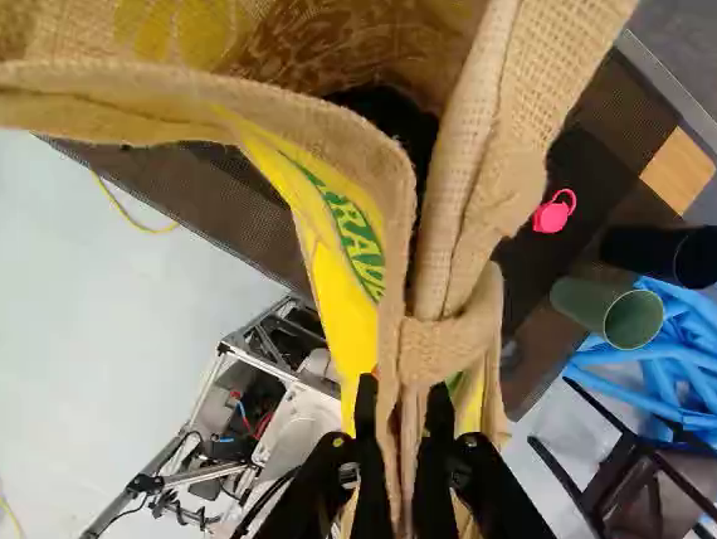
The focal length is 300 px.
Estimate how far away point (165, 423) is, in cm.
133.4
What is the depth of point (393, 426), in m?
0.122
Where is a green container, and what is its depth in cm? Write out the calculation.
Location: (624, 314)
Opposite edges: (600, 335), (611, 284)
Size in pixels = sqrt((611 - 600)**2 + (335 - 284)**2) = 52 px
Physical size ~ 7.7 cm
Depth = focal length * physical size / size in pixels = 300 * 7.7 / 52 = 44.4 cm
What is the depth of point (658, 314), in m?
0.427
